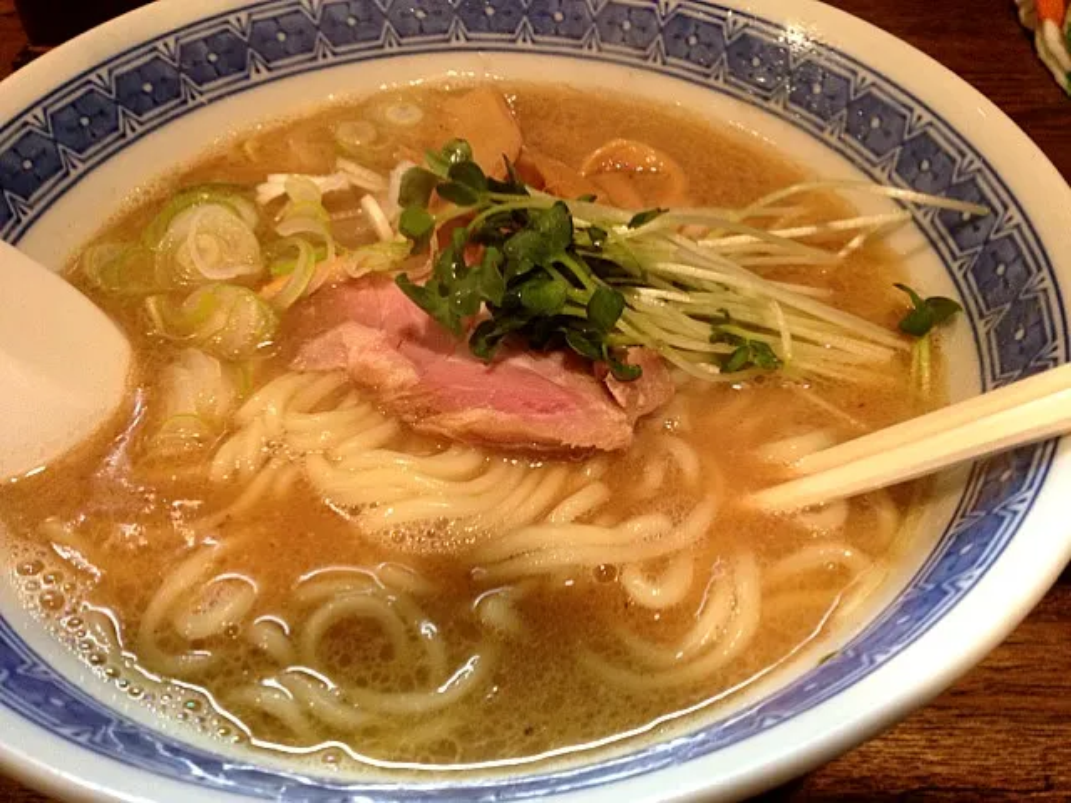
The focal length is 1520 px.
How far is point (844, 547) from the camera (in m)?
0.247
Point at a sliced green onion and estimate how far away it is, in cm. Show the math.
Position in the image: (216, 320)
Edge pixels: (146, 310), (276, 327)
Apparent size = sqrt((276 - 146)**2 + (327 - 310)**2) = 131 px
Physical size ~ 2.4 cm
Depth = focal length * physical size / apparent size = 1520 * 2.4 / 131 = 27.8 cm
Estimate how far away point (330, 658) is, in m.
0.240
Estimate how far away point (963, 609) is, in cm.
20.9
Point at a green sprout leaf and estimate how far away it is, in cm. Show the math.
Position in the image: (926, 311)
Edge pixels: (901, 320), (961, 308)
Apparent size = sqrt((961 - 901)**2 + (320 - 308)**2) = 61 px
Physical size ~ 1.1 cm
Depth = focal length * physical size / apparent size = 1520 * 1.1 / 61 = 27.4 cm
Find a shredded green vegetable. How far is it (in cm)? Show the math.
Position in the image: (638, 276)
Edge pixels: (402, 231), (904, 347)
Apparent size = sqrt((904 - 402)**2 + (347 - 231)**2) = 515 px
Physical size ~ 9.0 cm
Depth = focal length * physical size / apparent size = 1520 * 9.0 / 515 = 26.6 cm
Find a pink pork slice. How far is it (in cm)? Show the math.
Position in the image: (469, 382)
Edge pixels: (288, 325), (633, 425)
Apparent size = sqrt((633 - 288)**2 + (425 - 325)**2) = 359 px
Physical size ~ 6.3 cm
Depth = focal length * physical size / apparent size = 1520 * 6.3 / 359 = 26.7 cm
